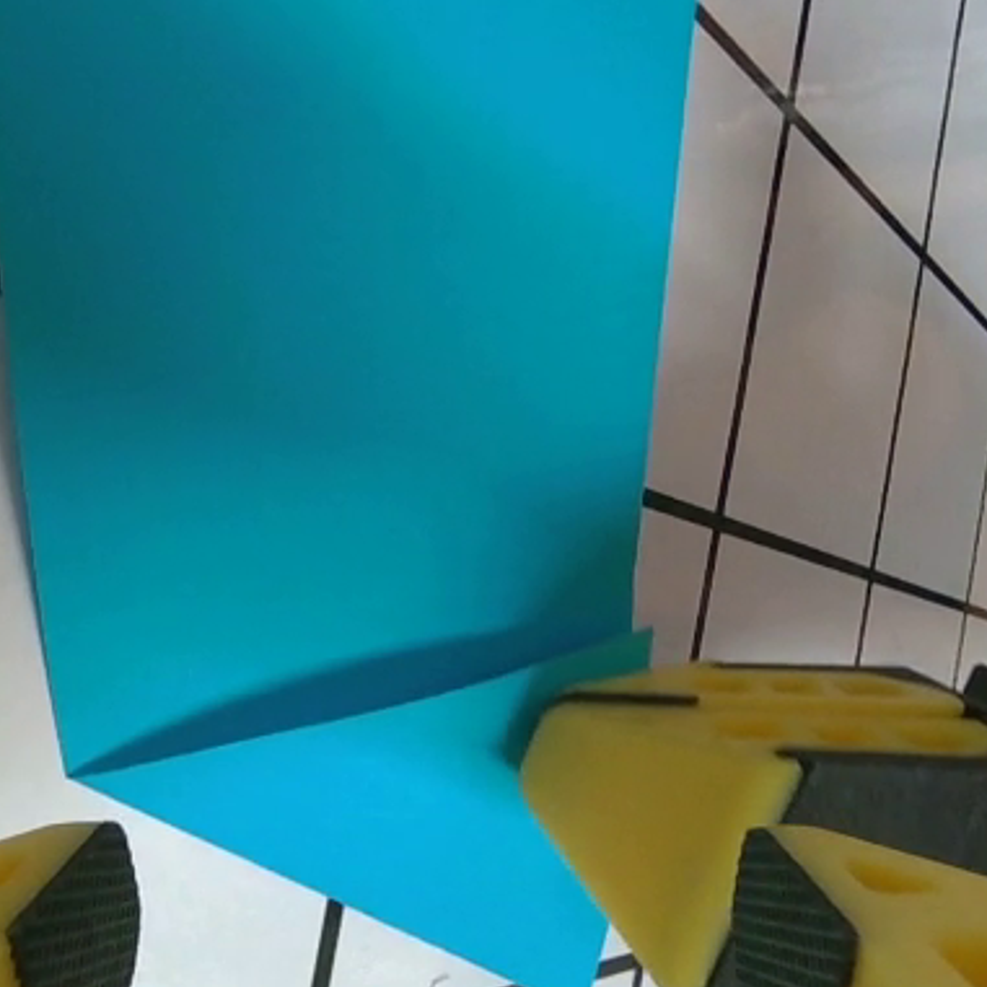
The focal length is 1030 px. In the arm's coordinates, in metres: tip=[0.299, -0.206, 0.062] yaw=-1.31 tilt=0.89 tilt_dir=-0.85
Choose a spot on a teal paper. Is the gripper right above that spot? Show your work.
Teal paper: at (335, 180)
Going straight down, the gripper lands at: (133, 741)
Offset right in the image ≈ 0.019 m
Offset up in the image ≈ 0.068 m
Image right, in the arm's axes = (cos(yaw), sin(yaw)) = (cos(-1.31), sin(-1.31)) = (0.258, -0.966)
Image up, in the arm's axes = (-sin(yaw), cos(yaw)) = (0.966, 0.258)
Move = offset right * image right + offset up * image up = 0.019 * (0.258, -0.966) + 0.068 * (0.966, 0.258) = (0.071, -0.001) m
Target = tip + move = (0.299, -0.206) + (0.071, -0.001) = (0.370, -0.207) m
Length of the move = sqrt(0.071^2 + (-0.001)^2) = 0.071 m
Lined up (within 0.02 m)? 0.071 >= 0.02, so no
